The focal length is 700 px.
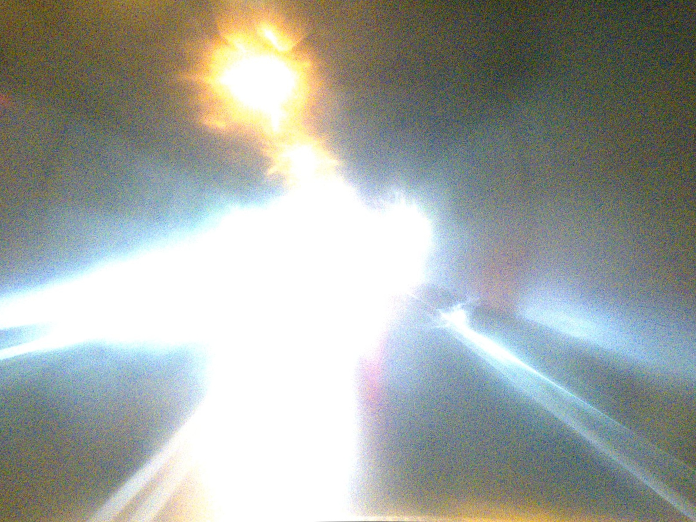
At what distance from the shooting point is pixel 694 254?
25.3ft

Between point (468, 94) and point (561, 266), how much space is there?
5117mm

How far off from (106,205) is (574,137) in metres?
12.7

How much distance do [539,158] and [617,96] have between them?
424 cm

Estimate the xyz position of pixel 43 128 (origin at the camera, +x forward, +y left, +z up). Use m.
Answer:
(14.57, 6.23, 2.58)

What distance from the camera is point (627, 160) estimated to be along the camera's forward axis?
9.55m

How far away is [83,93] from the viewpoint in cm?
1513

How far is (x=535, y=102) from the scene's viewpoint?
13071mm

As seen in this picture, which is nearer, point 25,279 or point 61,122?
point 25,279

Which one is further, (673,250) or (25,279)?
(25,279)

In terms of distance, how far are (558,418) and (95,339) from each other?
9.22 meters

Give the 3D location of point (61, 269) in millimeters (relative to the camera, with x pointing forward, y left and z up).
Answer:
(16170, 6490, -191)

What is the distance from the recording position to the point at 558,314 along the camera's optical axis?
41.3ft

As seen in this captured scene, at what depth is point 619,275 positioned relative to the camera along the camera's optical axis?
10059 mm

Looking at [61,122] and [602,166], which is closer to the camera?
[602,166]

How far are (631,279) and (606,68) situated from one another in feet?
9.30

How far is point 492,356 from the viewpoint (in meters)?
10.6

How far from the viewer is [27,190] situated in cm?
1421

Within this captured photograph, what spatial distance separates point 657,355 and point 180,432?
18.4ft

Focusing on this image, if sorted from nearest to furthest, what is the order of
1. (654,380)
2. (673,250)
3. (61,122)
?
(654,380)
(673,250)
(61,122)

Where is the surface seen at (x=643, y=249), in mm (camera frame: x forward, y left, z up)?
(9193, -3919, 148)

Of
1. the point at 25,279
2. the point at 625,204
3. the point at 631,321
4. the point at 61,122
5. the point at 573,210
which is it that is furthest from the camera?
the point at 61,122

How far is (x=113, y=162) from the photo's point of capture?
62.3ft
